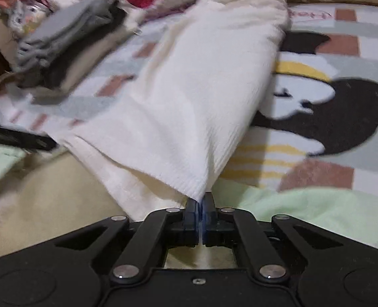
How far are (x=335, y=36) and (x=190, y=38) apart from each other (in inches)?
10.43

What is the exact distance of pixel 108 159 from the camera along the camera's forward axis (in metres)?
0.184

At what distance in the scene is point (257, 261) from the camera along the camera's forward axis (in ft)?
0.199

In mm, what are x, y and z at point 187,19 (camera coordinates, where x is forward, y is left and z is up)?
(510, 7, 306)

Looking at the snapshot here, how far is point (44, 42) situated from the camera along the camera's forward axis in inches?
18.91

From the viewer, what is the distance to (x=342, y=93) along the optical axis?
246 millimetres

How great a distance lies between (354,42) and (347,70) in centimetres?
8.4

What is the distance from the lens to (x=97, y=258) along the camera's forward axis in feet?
0.210

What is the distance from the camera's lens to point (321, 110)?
0.243 metres

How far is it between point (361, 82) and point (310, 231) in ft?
0.861

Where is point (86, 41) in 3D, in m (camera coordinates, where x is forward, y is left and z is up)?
(0.578, 0.280, 0.298)

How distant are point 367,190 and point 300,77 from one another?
0.587 ft

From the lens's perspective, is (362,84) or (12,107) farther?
(12,107)

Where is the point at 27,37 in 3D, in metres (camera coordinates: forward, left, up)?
(0.525, 0.452, 0.314)

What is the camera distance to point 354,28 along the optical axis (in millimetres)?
319

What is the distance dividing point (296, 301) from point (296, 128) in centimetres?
22.4

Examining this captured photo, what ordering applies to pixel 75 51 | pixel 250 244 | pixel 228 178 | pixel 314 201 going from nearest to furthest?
1. pixel 250 244
2. pixel 314 201
3. pixel 228 178
4. pixel 75 51

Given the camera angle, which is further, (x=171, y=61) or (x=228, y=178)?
(x=171, y=61)

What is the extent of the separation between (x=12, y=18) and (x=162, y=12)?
706 millimetres

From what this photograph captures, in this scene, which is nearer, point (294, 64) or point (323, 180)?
point (323, 180)

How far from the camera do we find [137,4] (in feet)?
2.322

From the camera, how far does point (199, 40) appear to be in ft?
1.355

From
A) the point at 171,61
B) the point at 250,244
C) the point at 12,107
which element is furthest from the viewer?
the point at 12,107
